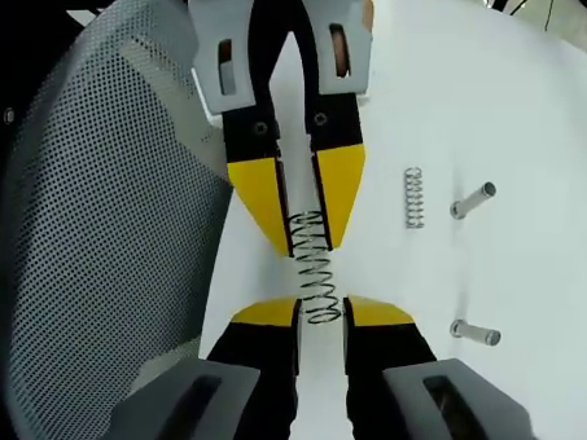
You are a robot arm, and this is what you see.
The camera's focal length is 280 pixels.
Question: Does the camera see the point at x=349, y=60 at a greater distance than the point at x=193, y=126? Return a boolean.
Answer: False

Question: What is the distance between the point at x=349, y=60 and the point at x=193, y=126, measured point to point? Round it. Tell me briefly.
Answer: I'd say 7 in.

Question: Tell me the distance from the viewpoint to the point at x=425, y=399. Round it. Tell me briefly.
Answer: It's about 2 in away.

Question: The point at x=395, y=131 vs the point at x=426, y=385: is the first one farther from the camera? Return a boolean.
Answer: True

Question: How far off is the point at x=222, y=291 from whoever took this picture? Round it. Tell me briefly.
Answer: Depth: 9 in.

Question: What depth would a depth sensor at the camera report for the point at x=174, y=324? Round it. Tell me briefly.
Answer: Roughly 9 in.

